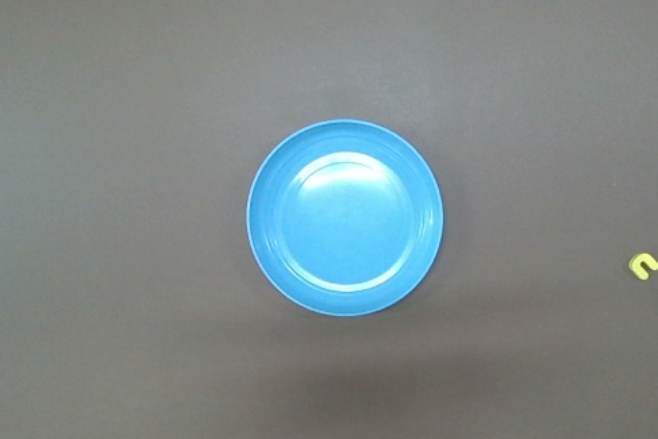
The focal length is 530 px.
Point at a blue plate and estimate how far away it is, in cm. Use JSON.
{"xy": [345, 205], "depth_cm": 54.1}
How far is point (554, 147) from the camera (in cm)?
53.2
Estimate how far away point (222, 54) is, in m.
0.53
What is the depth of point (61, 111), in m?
0.54
